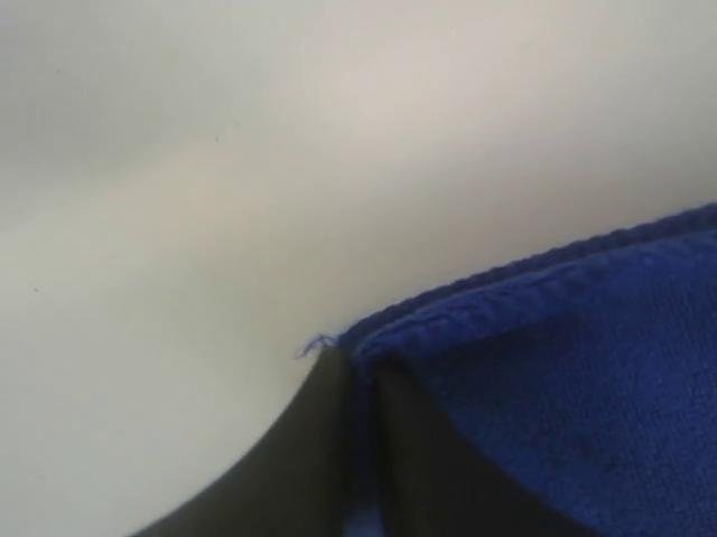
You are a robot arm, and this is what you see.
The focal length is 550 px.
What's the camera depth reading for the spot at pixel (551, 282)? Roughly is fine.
5 inches
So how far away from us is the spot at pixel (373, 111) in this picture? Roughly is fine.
6 inches
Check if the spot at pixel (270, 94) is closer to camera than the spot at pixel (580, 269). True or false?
false
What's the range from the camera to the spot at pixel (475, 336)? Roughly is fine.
5 inches
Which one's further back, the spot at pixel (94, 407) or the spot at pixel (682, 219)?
the spot at pixel (94, 407)
